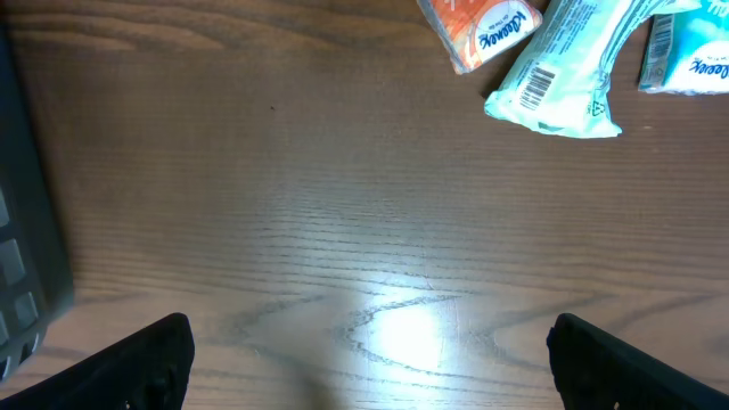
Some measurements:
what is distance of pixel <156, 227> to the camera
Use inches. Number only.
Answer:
11.0
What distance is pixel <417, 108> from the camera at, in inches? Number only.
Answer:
10.0
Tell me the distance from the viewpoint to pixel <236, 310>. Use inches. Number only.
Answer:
11.6
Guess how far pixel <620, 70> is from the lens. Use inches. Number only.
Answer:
9.6
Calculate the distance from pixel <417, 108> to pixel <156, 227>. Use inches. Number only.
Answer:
8.4
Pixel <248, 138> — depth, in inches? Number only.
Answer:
10.3
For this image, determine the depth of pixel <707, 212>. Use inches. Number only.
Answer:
10.5
